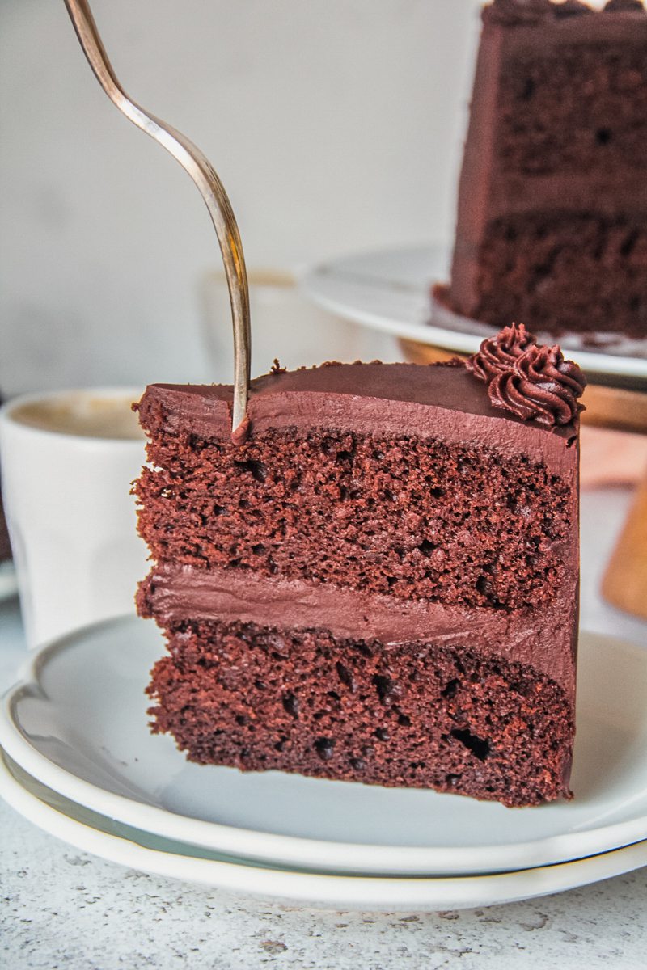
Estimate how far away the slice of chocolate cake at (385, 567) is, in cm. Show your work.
Edges: (510, 327), (510, 807)
True span ≈ 11.6 cm
Span in pixels = 807 - 327 = 480 px
Focal length ≈ 2240 px
Depth = focal length * true span / span in pixels = 2240 * 11.6 / 480 = 54.1 cm
